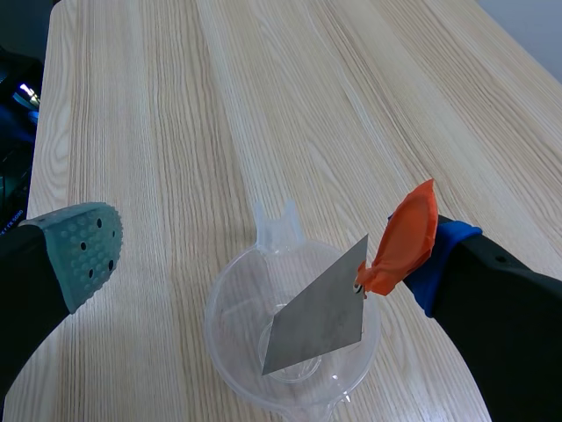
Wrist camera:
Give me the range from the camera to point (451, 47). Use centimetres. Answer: 43.7
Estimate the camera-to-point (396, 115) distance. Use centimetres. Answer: 37.6
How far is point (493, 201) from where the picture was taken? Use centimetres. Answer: 32.0
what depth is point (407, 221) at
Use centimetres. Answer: 10.0
